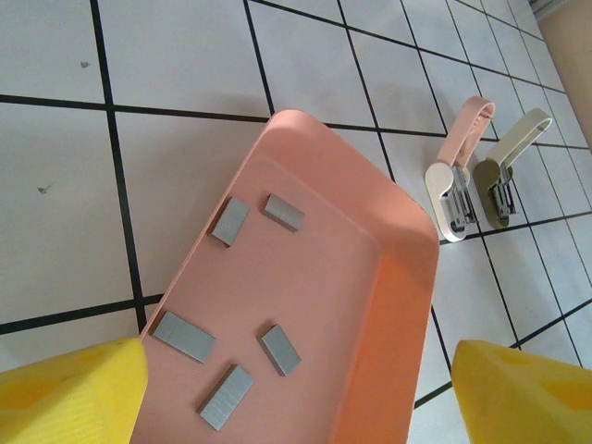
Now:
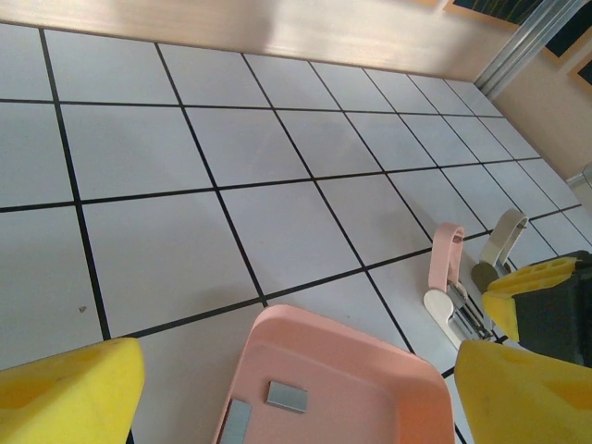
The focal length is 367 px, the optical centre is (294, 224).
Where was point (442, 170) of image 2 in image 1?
[472, 68]
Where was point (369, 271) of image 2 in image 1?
[381, 133]
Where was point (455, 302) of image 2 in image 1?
[456, 182]
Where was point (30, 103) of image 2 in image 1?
out of view
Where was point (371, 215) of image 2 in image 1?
[395, 83]
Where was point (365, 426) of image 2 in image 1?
[349, 261]
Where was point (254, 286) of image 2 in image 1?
[268, 107]
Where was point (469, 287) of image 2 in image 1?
[470, 179]
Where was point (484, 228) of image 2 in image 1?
[495, 136]
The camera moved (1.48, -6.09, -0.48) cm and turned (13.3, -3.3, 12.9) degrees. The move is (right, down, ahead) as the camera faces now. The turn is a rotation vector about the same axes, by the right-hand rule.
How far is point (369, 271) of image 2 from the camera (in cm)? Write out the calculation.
Match in image 1: (381, 133)
Lens distortion: small
With the camera's turn undone = (381, 133) rotated by (-13.3, 3.3, -12.9) degrees = (387, 200)
Parallax in y = 200 − 271 = -71 px
Pixels from centre = 200 − 224 = -24 px
Depth = (focal length × move down − pixels from centre × move ahead) ÷ parallax = (367 × (-6.09) − (-24) × (-0.48)) ÷ (-71) = (-2235.03 − 11.52) ÷ (-71) = -2246.55 ÷ (-71) = 31.6 cm
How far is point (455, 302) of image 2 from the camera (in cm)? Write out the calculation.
Match in image 1: (456, 182)
Lens distortion: small
With the camera's turn undone = (456, 182) rotated by (-13.3, 3.3, -12.9) degrees = (476, 229)
Parallax in y = 229 − 302 = -73 px
Pixels from centre = 229 − 224 = 5 px
Depth = (focal length × move down − pixels from centre × move ahead) ÷ parallax = (367 × (-6.09) − 5 × (-0.48)) ÷ (-73) = (-2235.03 − (-2.4)) ÷ (-73) = -2232.63 ÷ (-73) = 30.6 cm
